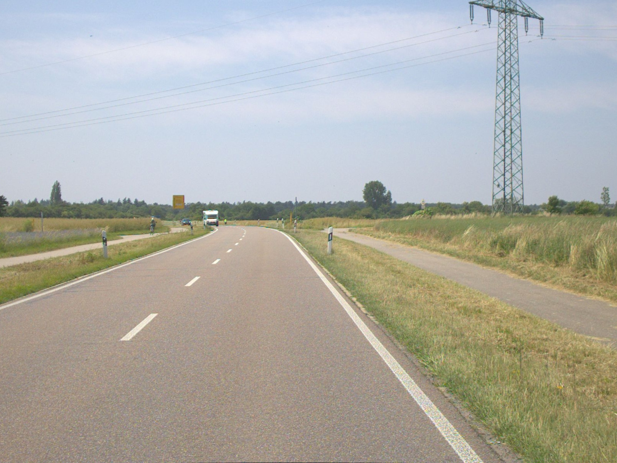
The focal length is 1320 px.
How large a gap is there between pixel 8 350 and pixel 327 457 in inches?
295

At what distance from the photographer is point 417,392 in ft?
36.8

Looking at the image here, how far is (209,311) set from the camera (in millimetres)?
20255

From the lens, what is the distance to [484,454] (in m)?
8.47

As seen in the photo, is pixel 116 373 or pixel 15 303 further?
pixel 15 303

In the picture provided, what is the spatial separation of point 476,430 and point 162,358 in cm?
523

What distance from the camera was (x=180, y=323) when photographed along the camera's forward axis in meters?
18.0

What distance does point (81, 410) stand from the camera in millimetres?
10246

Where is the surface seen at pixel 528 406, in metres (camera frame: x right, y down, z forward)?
(1.63, 1.29, 9.86)

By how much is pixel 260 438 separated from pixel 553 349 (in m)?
7.47

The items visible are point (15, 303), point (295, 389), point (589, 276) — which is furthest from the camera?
point (589, 276)

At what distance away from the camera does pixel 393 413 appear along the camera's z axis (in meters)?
10.1

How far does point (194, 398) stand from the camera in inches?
426

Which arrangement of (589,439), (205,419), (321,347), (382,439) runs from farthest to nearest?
(321,347)
(205,419)
(382,439)
(589,439)

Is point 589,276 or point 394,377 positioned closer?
point 394,377

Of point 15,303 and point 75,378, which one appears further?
point 15,303

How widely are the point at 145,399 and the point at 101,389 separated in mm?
703

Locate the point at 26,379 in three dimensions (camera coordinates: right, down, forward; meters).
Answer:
(-2.59, 1.35, 12.13)

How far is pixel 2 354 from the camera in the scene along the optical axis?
47.6ft

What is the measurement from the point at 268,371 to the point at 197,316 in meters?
6.91

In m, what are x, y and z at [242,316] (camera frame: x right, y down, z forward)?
(-0.97, 1.23, 19.35)

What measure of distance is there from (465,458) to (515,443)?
2.21 ft

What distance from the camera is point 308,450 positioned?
841cm
